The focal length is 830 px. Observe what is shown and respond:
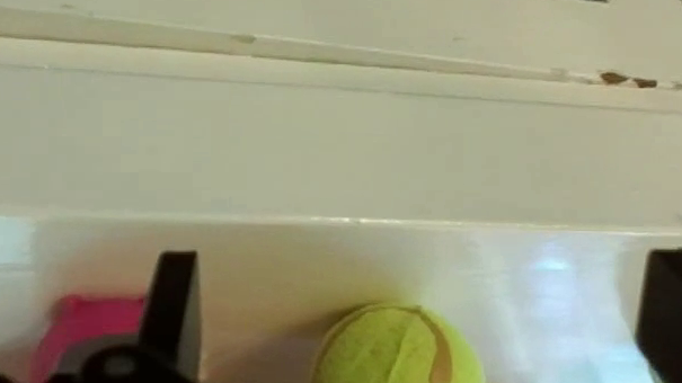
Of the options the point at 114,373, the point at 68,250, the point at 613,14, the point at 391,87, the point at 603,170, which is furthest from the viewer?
the point at 613,14

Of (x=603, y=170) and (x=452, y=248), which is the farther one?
(x=603, y=170)

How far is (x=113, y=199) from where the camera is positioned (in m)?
0.242

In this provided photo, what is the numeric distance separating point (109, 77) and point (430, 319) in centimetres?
13.9

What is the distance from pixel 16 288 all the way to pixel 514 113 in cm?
19.0

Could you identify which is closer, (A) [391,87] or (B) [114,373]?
(B) [114,373]

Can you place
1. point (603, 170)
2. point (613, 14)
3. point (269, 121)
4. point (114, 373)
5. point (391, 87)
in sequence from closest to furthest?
point (114, 373) < point (269, 121) < point (603, 170) < point (391, 87) < point (613, 14)

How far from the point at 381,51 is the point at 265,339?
132 mm

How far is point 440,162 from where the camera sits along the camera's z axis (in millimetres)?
292

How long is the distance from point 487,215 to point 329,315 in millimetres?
71

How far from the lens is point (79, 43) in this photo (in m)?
0.316

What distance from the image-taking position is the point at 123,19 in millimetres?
316

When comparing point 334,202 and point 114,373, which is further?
point 334,202

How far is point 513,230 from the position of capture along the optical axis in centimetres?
28.7

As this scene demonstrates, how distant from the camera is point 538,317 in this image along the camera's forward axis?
0.344 meters

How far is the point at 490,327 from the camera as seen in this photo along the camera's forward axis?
344 mm

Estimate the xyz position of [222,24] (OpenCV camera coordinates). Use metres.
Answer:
(-0.049, -0.069, 0.333)

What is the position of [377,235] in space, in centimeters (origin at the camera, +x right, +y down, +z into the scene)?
(1.1, 1.5, 27.3)

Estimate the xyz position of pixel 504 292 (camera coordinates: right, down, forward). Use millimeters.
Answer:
(61, 38, 321)

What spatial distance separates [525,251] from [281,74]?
11.9cm

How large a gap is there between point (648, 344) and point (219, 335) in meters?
0.180

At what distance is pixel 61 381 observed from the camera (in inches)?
4.60

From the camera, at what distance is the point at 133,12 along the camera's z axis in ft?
1.052
